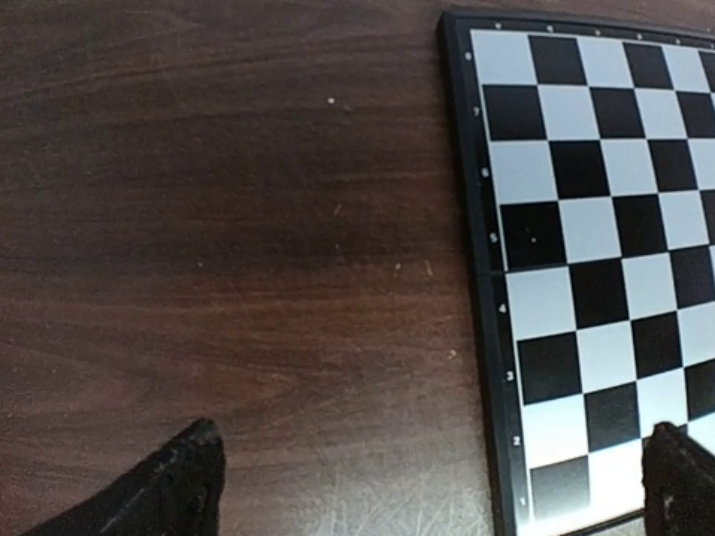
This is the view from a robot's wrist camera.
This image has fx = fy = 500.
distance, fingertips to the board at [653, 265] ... 19.4 cm
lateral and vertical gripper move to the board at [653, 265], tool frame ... 11.5 cm to the right, 4.8 cm down
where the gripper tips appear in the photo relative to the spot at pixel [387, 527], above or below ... above
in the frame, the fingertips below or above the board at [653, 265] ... below
